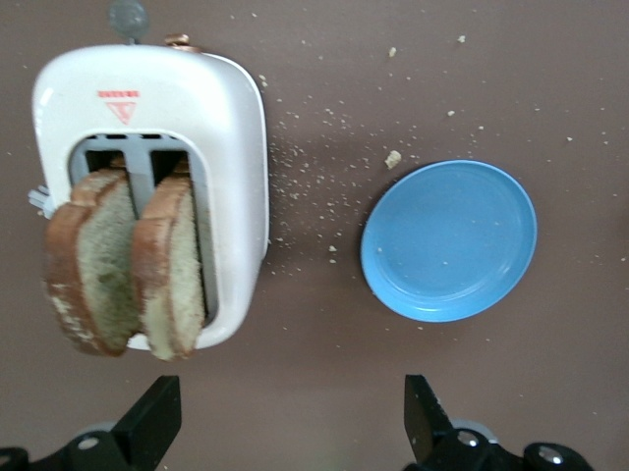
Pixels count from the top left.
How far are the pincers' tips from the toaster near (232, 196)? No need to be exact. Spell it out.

Fourteen centimetres.

